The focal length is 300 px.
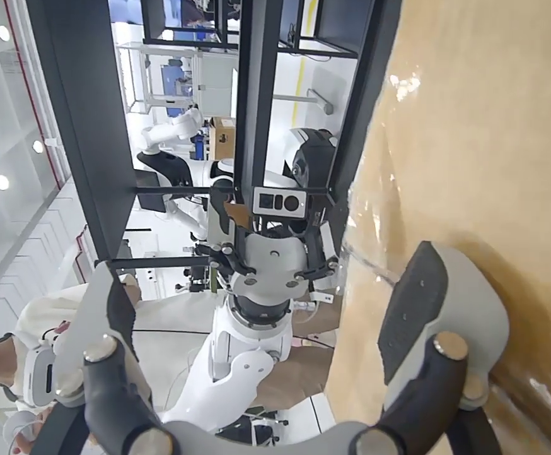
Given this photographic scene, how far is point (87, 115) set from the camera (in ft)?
1.768

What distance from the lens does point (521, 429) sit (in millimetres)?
80

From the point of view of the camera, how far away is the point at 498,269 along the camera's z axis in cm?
8.6

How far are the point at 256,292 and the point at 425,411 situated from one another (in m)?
0.223

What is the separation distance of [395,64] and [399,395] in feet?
0.395

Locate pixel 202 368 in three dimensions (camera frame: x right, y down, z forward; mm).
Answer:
(-100, 193, 410)

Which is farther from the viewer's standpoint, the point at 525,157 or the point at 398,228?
the point at 398,228

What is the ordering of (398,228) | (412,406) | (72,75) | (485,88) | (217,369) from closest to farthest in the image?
(412,406)
(485,88)
(398,228)
(217,369)
(72,75)

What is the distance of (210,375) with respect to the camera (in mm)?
393

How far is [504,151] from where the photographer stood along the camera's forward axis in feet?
0.270

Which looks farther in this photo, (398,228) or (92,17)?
(92,17)

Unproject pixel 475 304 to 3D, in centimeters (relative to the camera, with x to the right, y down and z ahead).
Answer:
(5.1, 2.0, 7.5)

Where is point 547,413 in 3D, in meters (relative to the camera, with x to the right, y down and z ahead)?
(0.071, 0.049, 0.073)

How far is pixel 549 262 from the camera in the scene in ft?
0.237

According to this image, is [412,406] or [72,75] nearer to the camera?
[412,406]

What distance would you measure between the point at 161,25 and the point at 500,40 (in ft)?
5.166

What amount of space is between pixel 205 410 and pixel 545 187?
46.3 centimetres

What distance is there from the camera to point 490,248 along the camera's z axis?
0.088 metres

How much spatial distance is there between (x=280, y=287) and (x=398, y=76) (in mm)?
198

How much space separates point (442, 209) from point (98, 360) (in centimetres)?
11.2

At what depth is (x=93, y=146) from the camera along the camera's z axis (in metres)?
0.564

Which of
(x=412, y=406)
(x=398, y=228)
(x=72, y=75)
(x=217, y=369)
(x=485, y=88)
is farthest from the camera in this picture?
(x=72, y=75)

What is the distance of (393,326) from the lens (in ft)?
0.295
